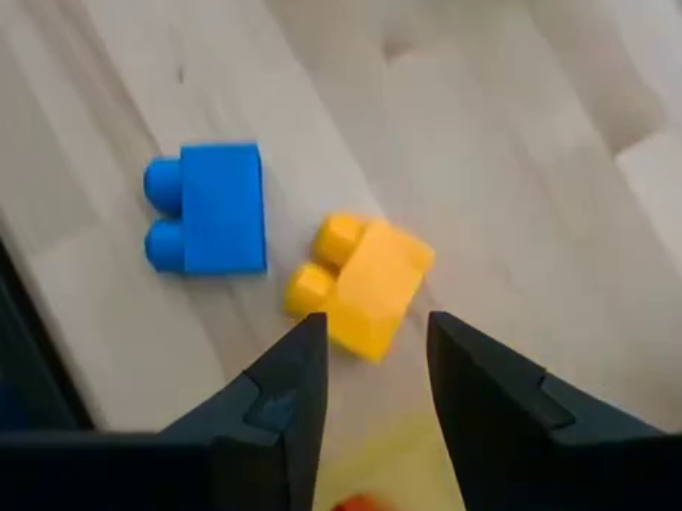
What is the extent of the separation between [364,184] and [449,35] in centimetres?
10.7

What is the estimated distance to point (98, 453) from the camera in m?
0.036

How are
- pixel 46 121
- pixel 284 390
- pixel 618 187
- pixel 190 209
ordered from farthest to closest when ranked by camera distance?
pixel 618 187 → pixel 46 121 → pixel 190 209 → pixel 284 390

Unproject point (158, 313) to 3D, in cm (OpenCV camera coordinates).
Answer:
(-9.8, 3.1, 25.4)

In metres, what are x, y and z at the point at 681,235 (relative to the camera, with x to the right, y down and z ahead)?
(0.205, -0.012, 0.284)

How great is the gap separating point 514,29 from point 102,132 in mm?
250

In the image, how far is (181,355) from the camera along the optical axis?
25.2 centimetres

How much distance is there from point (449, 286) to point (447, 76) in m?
0.125

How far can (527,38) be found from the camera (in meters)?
0.290

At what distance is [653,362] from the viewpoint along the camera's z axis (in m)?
0.274

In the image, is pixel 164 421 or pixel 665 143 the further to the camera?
pixel 665 143

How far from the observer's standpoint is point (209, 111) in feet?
0.878

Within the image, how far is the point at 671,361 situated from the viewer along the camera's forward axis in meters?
0.275

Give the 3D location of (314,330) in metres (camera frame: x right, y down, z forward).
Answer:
(-0.005, 0.014, 0.092)

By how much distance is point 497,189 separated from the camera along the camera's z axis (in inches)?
10.92

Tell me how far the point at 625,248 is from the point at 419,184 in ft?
0.423

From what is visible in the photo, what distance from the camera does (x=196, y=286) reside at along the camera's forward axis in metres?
0.257

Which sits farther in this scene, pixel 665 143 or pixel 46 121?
pixel 665 143

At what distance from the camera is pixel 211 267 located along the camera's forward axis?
0.228 metres

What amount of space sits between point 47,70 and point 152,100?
0.060 metres

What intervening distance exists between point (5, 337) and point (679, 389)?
0.372 meters

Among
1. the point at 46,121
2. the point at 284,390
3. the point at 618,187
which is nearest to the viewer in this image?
the point at 284,390

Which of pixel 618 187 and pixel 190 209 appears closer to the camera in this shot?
pixel 190 209
